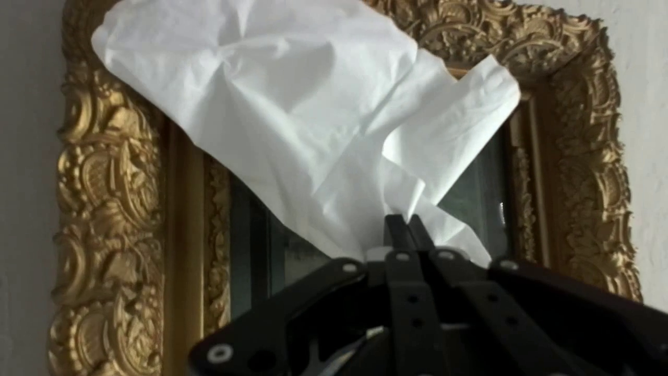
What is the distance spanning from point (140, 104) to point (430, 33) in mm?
150

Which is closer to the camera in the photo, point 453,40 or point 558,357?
point 558,357

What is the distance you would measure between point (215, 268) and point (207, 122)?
2.88 inches

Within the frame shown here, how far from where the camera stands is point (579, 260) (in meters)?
0.22

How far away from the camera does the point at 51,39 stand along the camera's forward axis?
196 mm

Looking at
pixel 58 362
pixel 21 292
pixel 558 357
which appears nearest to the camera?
pixel 558 357

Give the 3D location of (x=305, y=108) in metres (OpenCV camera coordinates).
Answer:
(-0.013, -0.034, 0.158)

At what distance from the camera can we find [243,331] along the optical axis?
0.302 feet

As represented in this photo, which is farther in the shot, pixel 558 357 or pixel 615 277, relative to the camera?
pixel 615 277

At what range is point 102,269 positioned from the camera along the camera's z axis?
14.4 centimetres

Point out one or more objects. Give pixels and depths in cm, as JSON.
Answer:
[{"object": "white napkin", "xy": [293, 104], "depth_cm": 15.7}]

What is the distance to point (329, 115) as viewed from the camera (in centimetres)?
16.1

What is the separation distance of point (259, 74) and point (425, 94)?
2.84 inches

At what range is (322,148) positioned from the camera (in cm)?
16.1

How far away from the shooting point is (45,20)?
0.20 metres

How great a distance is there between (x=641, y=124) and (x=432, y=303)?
0.32m

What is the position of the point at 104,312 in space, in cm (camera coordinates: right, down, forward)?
(-8.6, 4.5, 14.2)

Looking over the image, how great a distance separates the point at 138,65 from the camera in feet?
0.49
